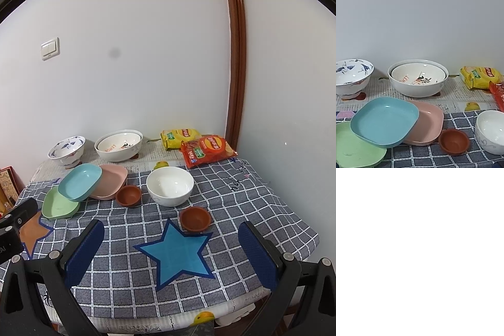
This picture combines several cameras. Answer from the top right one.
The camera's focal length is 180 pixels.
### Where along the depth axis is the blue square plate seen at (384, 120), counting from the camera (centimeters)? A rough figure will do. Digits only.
42

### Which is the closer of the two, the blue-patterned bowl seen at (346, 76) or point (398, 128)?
point (398, 128)

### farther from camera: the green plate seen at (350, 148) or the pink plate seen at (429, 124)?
pink plate

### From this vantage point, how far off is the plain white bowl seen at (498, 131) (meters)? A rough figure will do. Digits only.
0.42

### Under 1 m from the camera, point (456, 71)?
yes

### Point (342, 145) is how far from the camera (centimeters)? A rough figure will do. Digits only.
38

